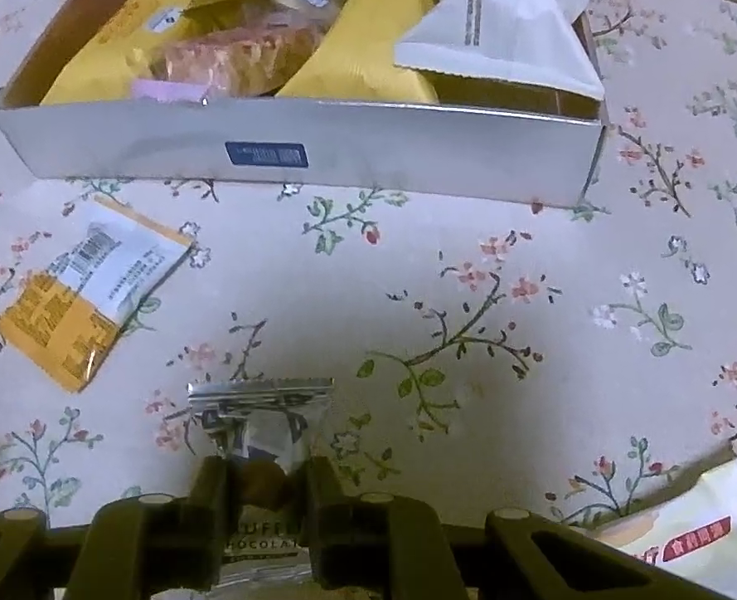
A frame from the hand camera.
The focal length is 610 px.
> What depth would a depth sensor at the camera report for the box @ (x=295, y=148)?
~22.7 cm
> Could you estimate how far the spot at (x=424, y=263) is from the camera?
~22.5 cm
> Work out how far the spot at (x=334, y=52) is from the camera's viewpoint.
~23.1 cm
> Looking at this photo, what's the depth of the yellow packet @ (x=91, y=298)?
~21.3 cm
